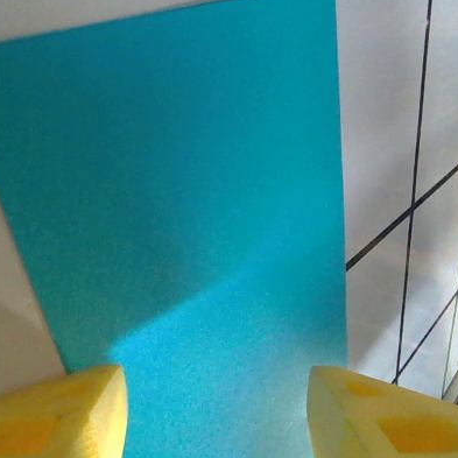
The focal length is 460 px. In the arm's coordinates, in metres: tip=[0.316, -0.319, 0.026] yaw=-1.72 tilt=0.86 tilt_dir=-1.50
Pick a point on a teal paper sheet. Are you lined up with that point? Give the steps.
Teal paper sheet: at (161, 149)
Spot straight below the gripper: (160, 356)
Offset right in the image ≈ 0.002 m
Offset up in the image ≈ 0.047 m
Image right, in the arm's axes = (cos(yaw), sin(yaw)) = (cos(-1.72), sin(-1.72)) = (-0.149, -0.989)
Image up, in the arm's axes = (-sin(yaw), cos(yaw)) = (0.989, -0.149)
Move = offset right * image right + offset up * image up = 0.002 * (-0.149, -0.989) + 0.047 * (0.989, -0.149) = (0.046, -0.009) m
Goal = tip + move = (0.316, -0.319) + (0.046, -0.009) = (0.362, -0.328) m
Length of the move = sqrt(0.046^2 + (-0.009)^2) = 0.047 m
Lined up (within 0.02 m)? 0.047 >= 0.02, so no
